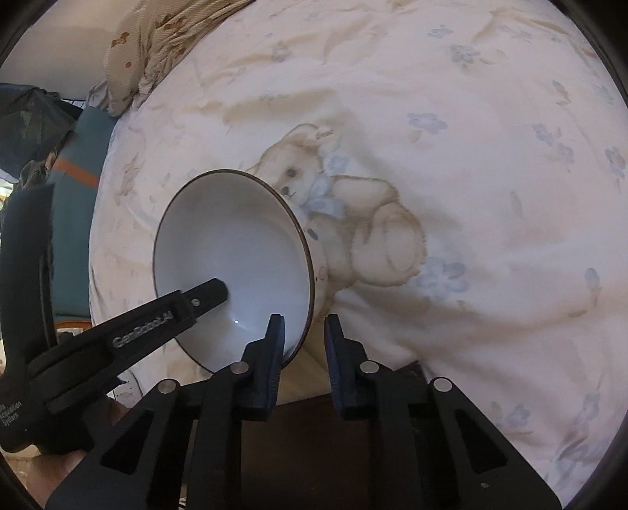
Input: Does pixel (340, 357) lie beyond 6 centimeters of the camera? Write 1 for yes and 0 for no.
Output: 1
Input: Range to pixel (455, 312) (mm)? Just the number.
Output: 91
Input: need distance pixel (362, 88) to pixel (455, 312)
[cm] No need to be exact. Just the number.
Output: 14
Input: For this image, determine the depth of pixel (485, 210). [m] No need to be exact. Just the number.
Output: 0.08
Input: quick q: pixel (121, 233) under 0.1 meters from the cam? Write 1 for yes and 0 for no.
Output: 0
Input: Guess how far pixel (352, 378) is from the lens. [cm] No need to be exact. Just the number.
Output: 7
